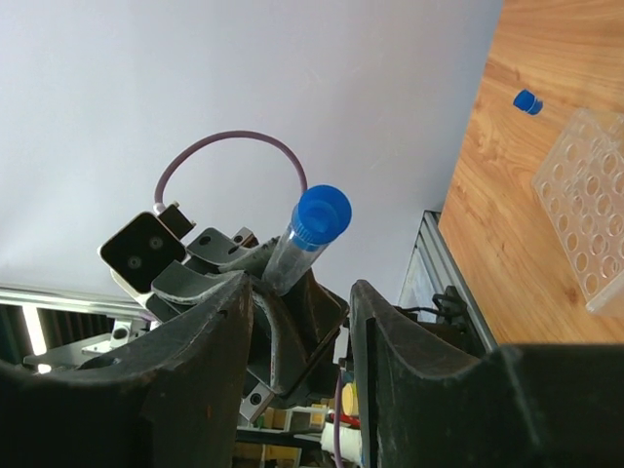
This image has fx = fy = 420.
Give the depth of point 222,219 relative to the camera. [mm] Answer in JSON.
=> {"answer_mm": 793}
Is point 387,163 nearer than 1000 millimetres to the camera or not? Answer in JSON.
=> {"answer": true}
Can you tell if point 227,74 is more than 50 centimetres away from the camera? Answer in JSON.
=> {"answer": true}
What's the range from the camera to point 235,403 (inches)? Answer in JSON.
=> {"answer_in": 4.5}
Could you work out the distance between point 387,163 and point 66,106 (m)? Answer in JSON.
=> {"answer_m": 0.546}
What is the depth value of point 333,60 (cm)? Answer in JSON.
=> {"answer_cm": 64.7}
